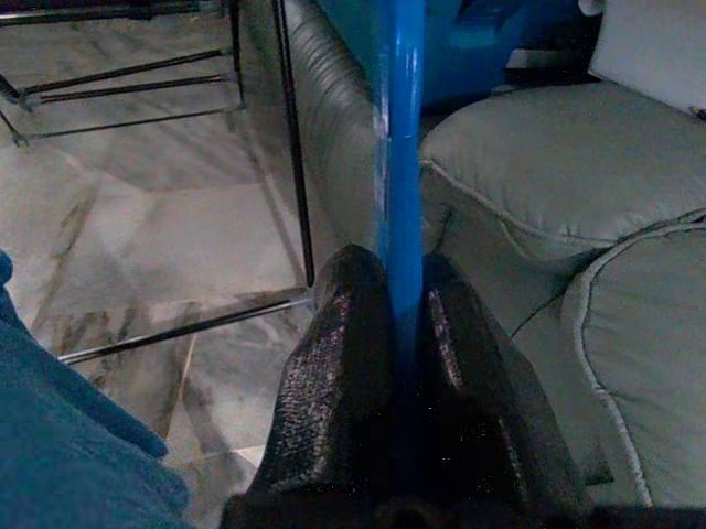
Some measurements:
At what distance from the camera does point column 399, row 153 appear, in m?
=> 0.070
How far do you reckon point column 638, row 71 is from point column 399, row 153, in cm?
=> 48.3
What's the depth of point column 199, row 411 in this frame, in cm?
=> 74.9
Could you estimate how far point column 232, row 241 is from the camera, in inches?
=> 38.2
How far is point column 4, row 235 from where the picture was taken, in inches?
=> 36.4
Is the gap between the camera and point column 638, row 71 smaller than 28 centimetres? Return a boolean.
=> false
